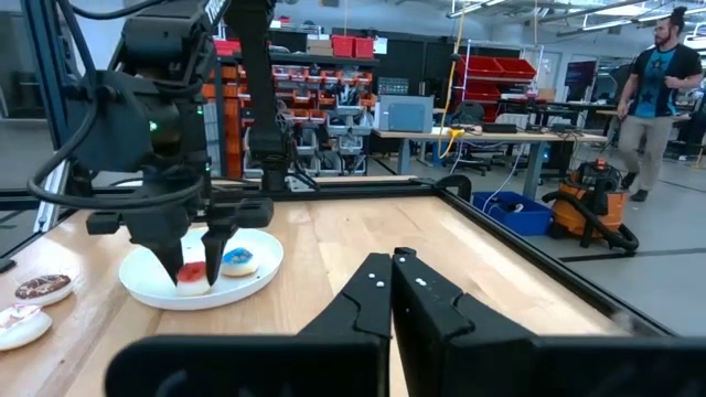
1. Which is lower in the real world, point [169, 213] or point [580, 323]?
Point [580, 323].
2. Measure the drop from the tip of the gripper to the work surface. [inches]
7.5 inches.
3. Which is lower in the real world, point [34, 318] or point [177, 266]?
Point [34, 318].
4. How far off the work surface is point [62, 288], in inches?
0.6 inches.
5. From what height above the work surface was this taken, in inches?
9.6 inches.
